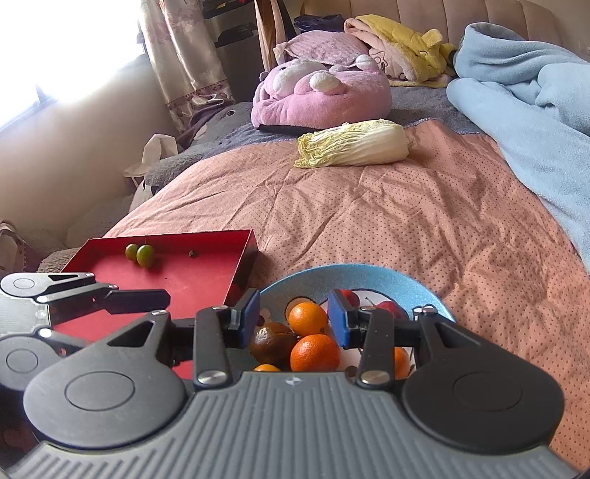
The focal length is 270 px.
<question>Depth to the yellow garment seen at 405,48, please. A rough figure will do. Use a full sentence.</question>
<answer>From the viewpoint of this photo, the yellow garment seen at 405,48 is 0.88 m away.</answer>
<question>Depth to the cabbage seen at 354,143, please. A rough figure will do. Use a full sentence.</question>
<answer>From the viewpoint of this photo, the cabbage seen at 354,143 is 0.44 m away.</answer>
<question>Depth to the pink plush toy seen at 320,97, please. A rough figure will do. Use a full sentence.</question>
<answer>From the viewpoint of this photo, the pink plush toy seen at 320,97 is 0.53 m away.</answer>
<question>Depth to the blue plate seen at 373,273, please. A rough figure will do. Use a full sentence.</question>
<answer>From the viewpoint of this photo, the blue plate seen at 373,273 is 0.26 m away.</answer>
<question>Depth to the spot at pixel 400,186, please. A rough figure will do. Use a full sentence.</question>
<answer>From the viewpoint of this photo, the spot at pixel 400,186 is 0.37 m away.</answer>
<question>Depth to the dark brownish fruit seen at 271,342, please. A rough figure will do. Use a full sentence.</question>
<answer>From the viewpoint of this photo, the dark brownish fruit seen at 271,342 is 0.21 m away.</answer>
